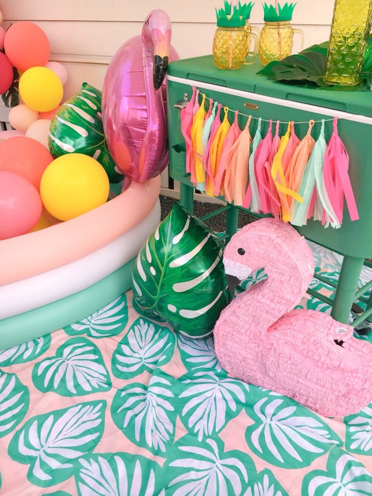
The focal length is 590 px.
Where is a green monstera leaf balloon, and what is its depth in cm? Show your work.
Location: (182, 275)
Edge pixels: (174, 205), (191, 336)
Size in the image = √((191 − 174)² + (336 − 205)²) = 132 px
Real size ≈ 44.6 cm
Distance from the camera = focal length × real size / size in the image = 590 × 44.6 / 132 = 199.3 cm
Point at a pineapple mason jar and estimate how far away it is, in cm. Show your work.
Location: (231, 41)
Edge pixels: (233, 69), (234, 7)
Size in the image = √((234 − 233)² + (69 − 7)²) = 62 px
Real size ≈ 19.7 cm
Distance from the camera = focal length × real size / size in the image = 590 × 19.7 / 62 = 187.5 cm
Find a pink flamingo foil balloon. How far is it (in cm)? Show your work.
Location: (139, 100)
Edge pixels: (124, 188), (152, 11)
Size in the image = √((152 − 124)² + (188 − 11)²) = 179 px
Real size ≈ 63.6 cm
Distance from the camera = focal length × real size / size in the image = 590 × 63.6 / 179 = 209.6 cm
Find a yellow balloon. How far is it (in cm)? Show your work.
Location: (73, 186)
Edge pixels: (42, 202), (104, 170)
Size in the image = √((104 − 42)² + (202 − 170)²) = 70 px
Real size ≈ 26.0 cm
Distance from the camera = focal length × real size / size in the image = 590 × 26.0 / 70 = 219.1 cm
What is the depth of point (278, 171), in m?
1.704
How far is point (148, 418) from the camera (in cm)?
185.3
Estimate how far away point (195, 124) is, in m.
1.890
